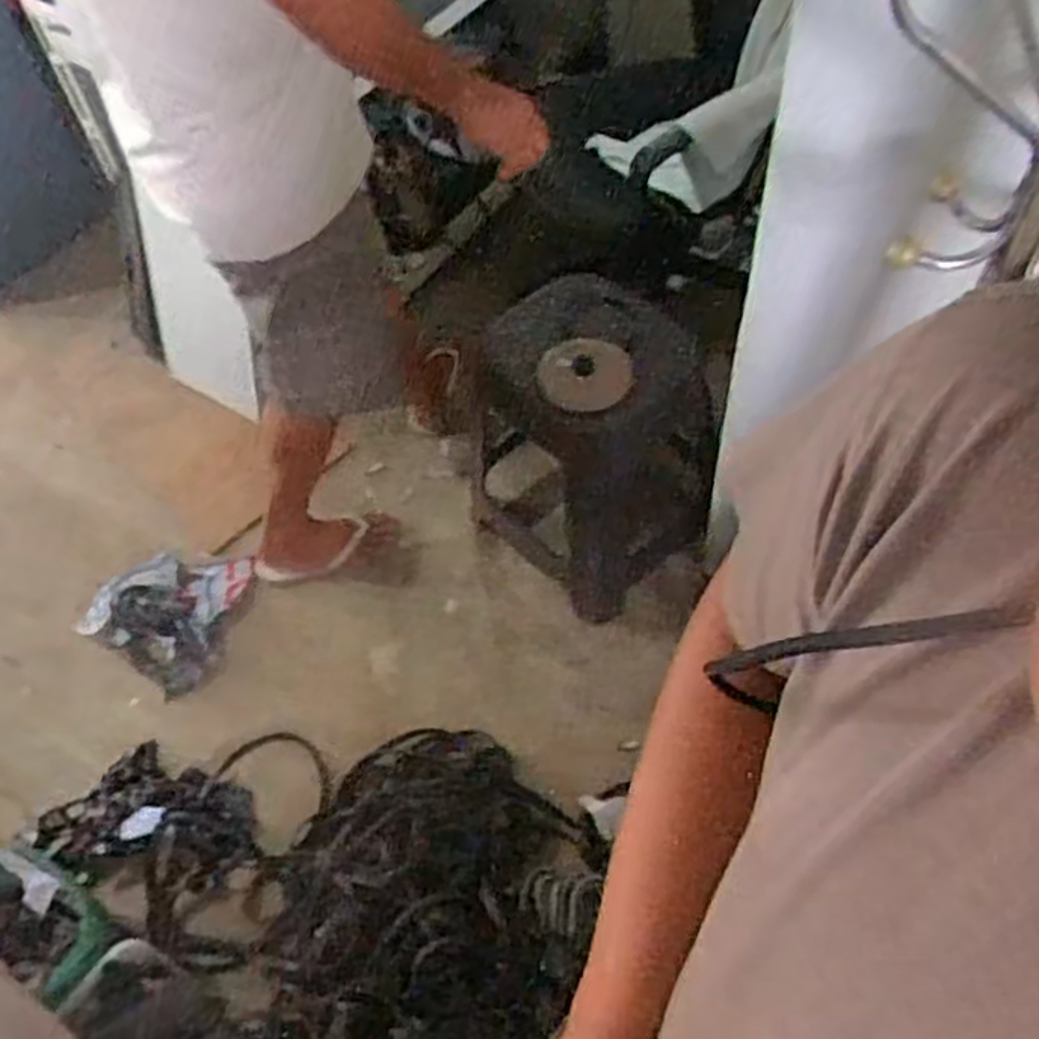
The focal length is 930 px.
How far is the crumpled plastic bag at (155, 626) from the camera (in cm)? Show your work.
Opposite edges: (250, 557), (156, 685)
Real size ~ 29.1 cm
Apparent size = sqrt((250 - 156)**2 + (685 - 557)**2) = 159 px
Distance = focal length * real size / apparent size = 930 * 29.1 / 159 = 170.2 cm
